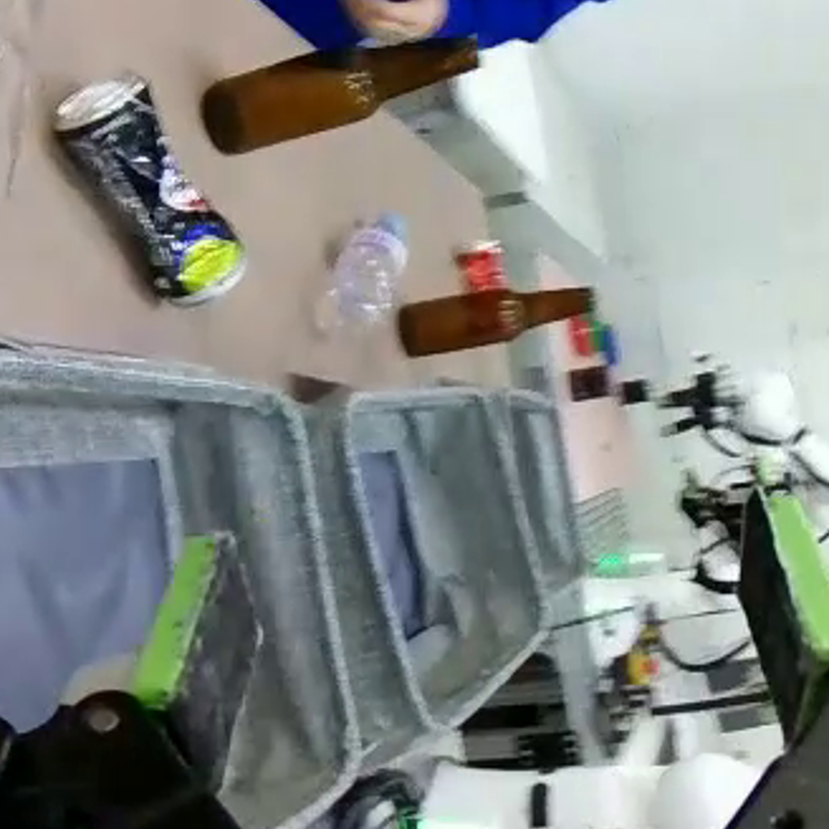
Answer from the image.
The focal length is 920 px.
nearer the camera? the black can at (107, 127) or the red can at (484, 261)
The black can
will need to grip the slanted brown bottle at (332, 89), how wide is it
Approximately 50 mm
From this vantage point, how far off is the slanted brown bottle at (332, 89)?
Approximately 572 mm
